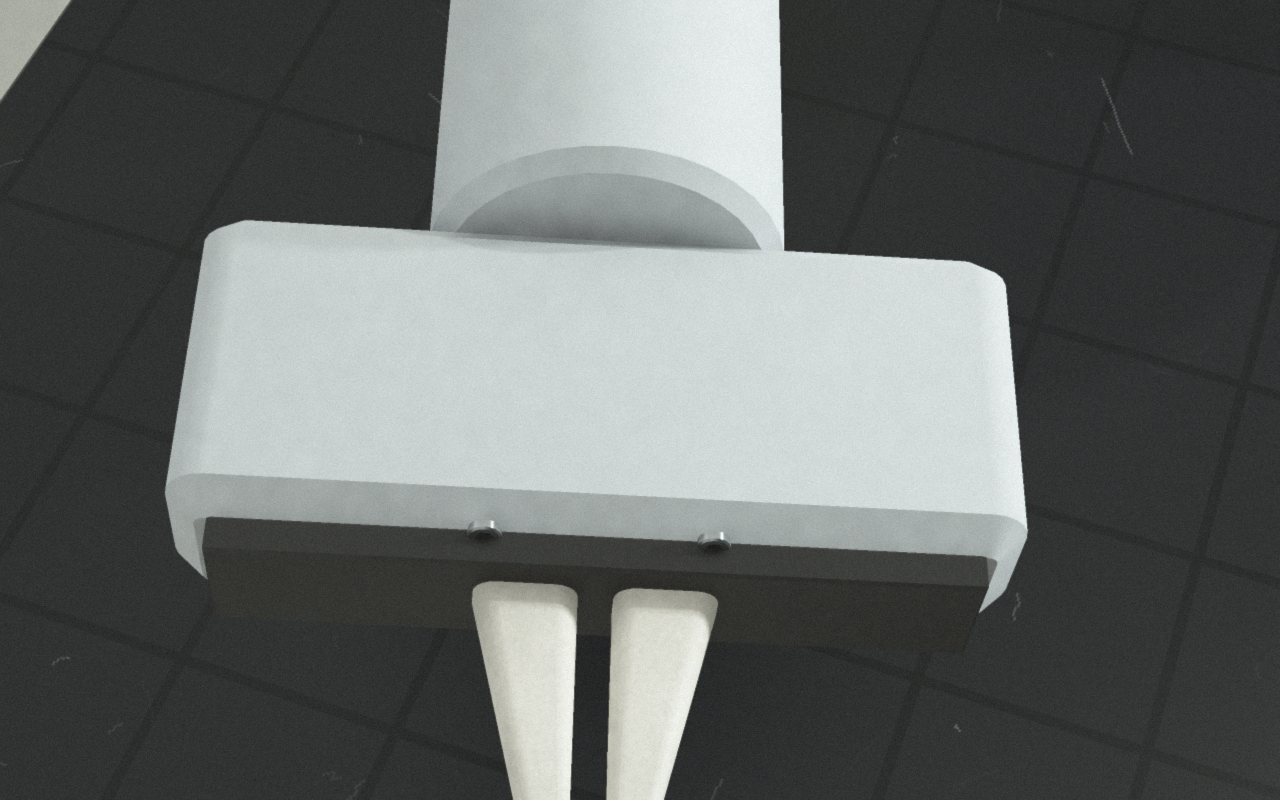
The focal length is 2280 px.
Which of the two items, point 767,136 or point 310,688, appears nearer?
point 767,136

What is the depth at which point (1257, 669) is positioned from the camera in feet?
1.834

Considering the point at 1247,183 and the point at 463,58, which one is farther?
the point at 1247,183

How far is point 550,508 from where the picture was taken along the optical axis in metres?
0.338

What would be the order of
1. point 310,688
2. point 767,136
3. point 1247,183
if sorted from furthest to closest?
point 1247,183
point 310,688
point 767,136

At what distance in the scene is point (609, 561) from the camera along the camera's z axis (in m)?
0.335

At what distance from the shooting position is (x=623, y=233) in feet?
1.208

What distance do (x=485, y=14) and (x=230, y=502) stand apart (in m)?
0.099

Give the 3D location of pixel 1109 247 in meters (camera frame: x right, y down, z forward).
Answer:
(0.130, -0.042, 0.633)

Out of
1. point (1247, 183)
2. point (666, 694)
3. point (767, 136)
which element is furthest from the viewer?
point (1247, 183)

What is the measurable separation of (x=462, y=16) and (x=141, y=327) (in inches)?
10.00

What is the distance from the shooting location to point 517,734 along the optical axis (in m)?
0.326

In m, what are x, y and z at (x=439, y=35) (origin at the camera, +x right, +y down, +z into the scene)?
(-0.060, -0.108, 0.678)

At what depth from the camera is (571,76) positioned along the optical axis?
0.364m

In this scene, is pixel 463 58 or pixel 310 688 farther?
pixel 310 688

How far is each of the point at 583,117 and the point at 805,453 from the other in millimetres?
64

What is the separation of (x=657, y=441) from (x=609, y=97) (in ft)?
0.188

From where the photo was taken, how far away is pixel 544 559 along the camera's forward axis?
335mm

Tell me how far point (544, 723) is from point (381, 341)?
6.5cm

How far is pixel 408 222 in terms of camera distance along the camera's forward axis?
63.8cm

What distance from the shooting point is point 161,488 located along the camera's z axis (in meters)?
0.588

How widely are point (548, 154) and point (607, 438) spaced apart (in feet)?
0.154

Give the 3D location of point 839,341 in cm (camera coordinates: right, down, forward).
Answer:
(3.1, -0.9, 35.6)
